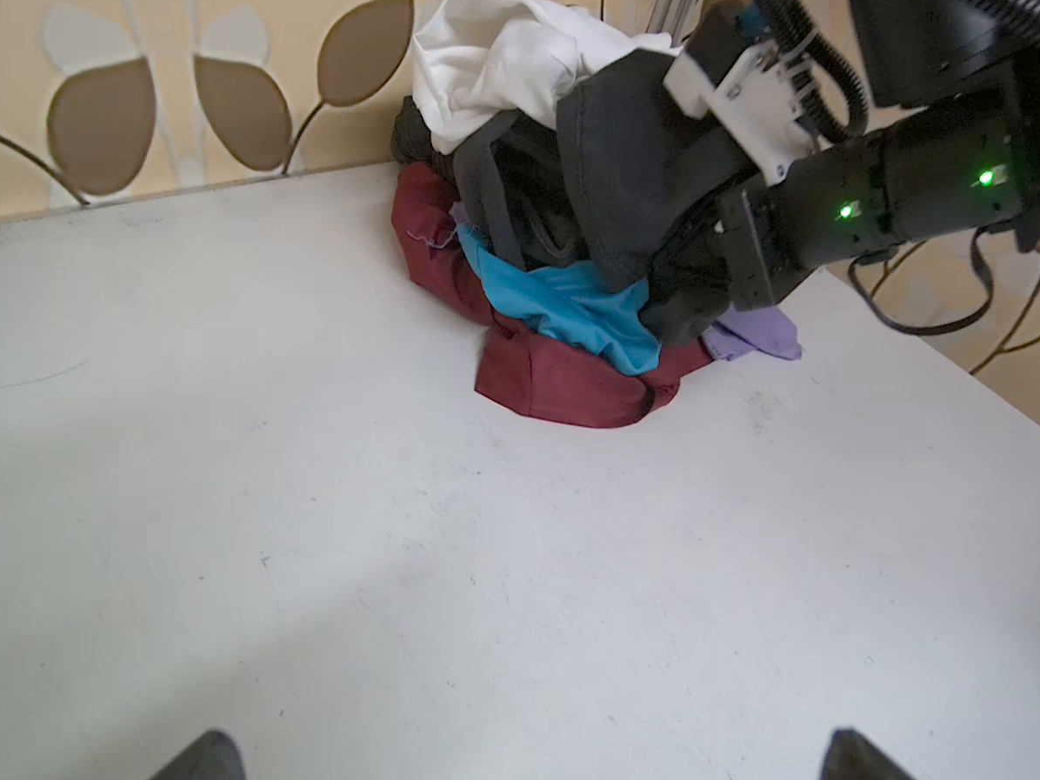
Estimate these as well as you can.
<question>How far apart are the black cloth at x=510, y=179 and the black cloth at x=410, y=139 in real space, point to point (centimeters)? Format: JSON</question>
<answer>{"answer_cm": 18.9}</answer>
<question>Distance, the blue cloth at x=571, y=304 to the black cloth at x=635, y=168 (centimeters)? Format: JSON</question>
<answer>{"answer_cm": 9.9}</answer>
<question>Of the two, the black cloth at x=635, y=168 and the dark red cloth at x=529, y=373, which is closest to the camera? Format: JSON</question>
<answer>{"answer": "black cloth"}</answer>
